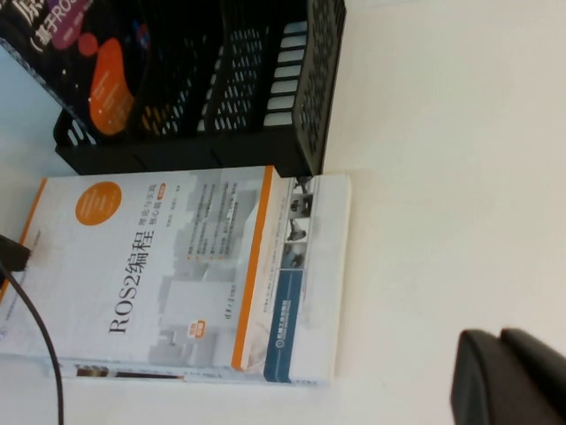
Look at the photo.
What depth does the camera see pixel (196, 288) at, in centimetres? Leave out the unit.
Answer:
47
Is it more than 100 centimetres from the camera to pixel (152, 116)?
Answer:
Nope
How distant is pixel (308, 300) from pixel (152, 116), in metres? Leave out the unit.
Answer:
0.25
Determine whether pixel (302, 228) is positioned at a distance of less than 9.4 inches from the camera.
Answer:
Nope
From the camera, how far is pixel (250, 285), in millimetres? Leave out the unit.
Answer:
452
